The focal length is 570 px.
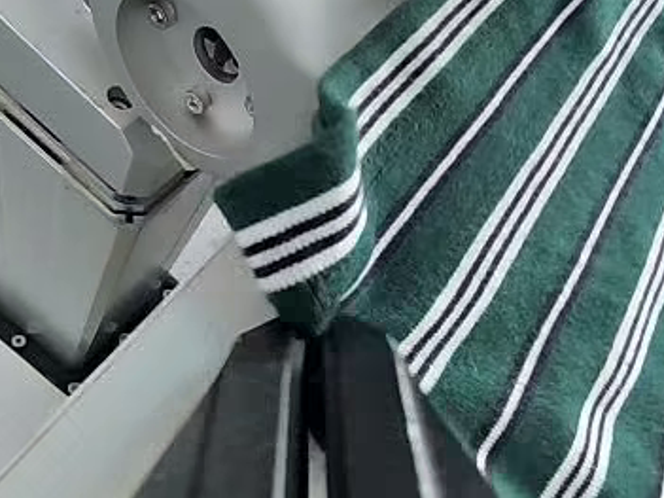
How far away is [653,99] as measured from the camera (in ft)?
0.545

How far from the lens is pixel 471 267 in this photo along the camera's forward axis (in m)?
0.114

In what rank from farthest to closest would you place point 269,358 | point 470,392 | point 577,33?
1. point 577,33
2. point 470,392
3. point 269,358

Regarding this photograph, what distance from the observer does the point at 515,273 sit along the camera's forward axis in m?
0.120

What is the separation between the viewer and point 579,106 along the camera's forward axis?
0.488ft

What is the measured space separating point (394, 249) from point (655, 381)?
0.075m

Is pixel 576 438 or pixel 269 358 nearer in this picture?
pixel 269 358

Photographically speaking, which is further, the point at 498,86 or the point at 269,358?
the point at 498,86

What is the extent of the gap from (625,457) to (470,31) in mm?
97

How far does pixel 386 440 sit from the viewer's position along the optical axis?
0.064 meters

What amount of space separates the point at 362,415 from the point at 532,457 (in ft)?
0.186

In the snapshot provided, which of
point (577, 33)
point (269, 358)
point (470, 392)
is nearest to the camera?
point (269, 358)

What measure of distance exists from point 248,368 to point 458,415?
0.158 ft

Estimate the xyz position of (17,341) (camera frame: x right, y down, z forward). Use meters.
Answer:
(-0.398, 0.118, 0.715)

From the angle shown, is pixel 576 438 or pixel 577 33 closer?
pixel 576 438

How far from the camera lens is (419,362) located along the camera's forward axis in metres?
0.104

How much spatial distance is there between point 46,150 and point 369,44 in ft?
0.732

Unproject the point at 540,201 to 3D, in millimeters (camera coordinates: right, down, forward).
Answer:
(46, -10, 129)

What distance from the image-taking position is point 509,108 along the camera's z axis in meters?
0.132

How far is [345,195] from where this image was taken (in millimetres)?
81

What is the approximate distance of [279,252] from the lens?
0.082 meters

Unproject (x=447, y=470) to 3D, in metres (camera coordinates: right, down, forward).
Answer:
(0.013, 0.025, 0.063)
